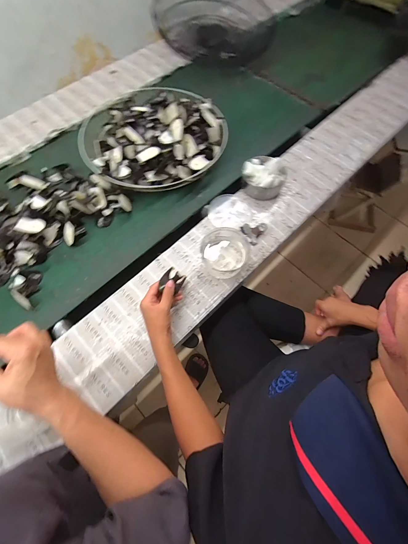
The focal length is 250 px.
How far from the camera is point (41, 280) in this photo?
0.635 meters

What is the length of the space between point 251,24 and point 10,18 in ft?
4.600

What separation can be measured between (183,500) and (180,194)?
690 millimetres

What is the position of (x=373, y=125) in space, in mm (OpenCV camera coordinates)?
(590, -510, 862)

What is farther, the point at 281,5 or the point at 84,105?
the point at 281,5

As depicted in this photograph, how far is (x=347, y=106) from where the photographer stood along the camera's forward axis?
92.2cm

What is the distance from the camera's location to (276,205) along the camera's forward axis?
0.716 m

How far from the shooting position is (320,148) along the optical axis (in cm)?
82.0

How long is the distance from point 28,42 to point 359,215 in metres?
2.431

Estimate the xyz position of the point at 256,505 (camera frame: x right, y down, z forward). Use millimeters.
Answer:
(45, 201, 213)

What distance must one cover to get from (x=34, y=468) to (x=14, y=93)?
2309 mm

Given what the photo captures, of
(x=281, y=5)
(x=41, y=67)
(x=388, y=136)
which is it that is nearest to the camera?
(x=388, y=136)

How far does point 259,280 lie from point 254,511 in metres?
1.358

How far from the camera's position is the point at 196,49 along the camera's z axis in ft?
3.517

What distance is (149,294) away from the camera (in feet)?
1.762

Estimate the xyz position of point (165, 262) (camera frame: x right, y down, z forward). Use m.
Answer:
(-0.100, -0.025, 0.634)

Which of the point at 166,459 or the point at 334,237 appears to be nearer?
the point at 166,459

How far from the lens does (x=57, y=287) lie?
625 millimetres

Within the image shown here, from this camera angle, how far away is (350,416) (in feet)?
0.577

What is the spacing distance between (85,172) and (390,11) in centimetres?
179.3

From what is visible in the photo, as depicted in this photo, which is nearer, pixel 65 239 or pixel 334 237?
pixel 65 239

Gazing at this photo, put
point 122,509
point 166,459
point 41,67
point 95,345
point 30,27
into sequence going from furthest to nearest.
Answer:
point 41,67 → point 30,27 → point 166,459 → point 95,345 → point 122,509

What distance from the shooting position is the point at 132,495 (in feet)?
1.013
